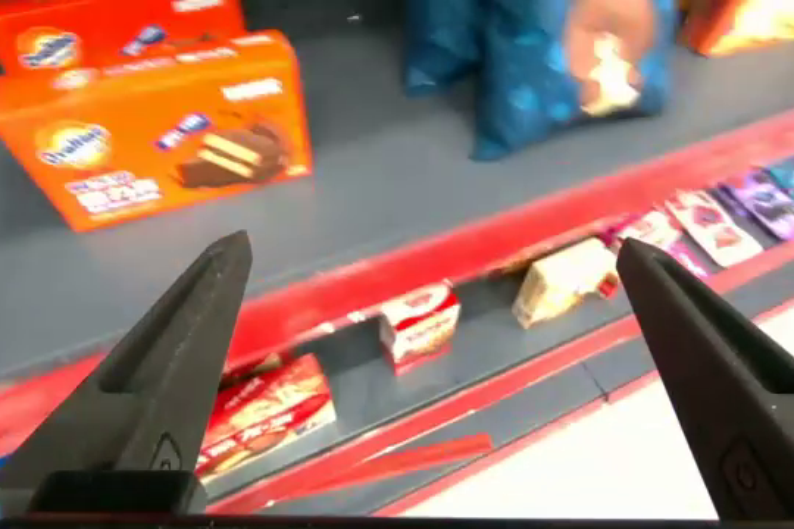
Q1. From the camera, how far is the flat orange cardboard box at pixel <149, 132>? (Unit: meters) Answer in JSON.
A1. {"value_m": 0.315}

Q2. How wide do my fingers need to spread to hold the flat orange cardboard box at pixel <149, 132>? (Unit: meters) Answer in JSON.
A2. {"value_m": 0.108}

